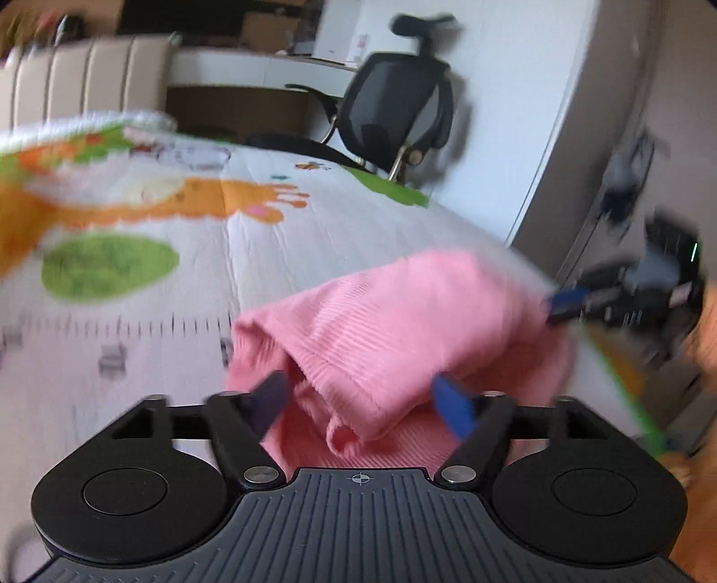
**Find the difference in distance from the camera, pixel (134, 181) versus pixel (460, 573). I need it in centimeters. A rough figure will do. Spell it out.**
forty centimetres

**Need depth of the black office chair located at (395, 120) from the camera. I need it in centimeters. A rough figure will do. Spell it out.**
one hundred four centimetres

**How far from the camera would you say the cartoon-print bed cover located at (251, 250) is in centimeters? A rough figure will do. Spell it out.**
thirty-five centimetres

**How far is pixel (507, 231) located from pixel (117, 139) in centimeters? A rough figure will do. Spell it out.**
one hundred nine centimetres

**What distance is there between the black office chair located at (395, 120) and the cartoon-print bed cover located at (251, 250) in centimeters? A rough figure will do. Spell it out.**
ninety-one centimetres

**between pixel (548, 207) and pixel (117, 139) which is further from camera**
pixel (548, 207)

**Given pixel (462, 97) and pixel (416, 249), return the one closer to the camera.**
pixel (416, 249)

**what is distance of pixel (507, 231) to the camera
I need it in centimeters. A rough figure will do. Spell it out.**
ninety-five centimetres

